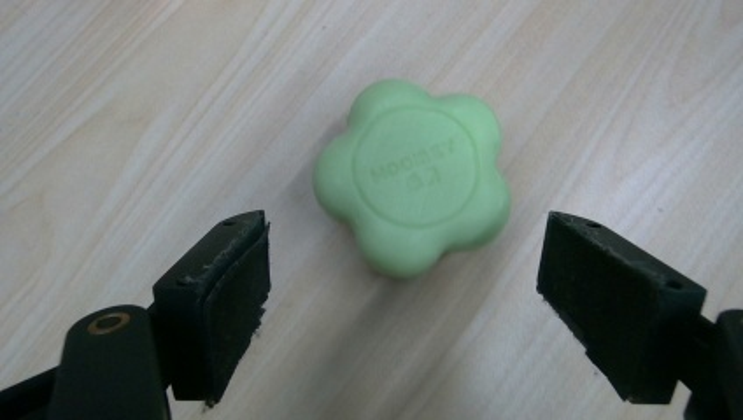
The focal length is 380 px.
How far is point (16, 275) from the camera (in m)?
0.154
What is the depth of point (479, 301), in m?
0.145
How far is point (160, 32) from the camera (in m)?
0.167
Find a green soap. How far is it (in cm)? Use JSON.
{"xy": [409, 179], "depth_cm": 11.7}
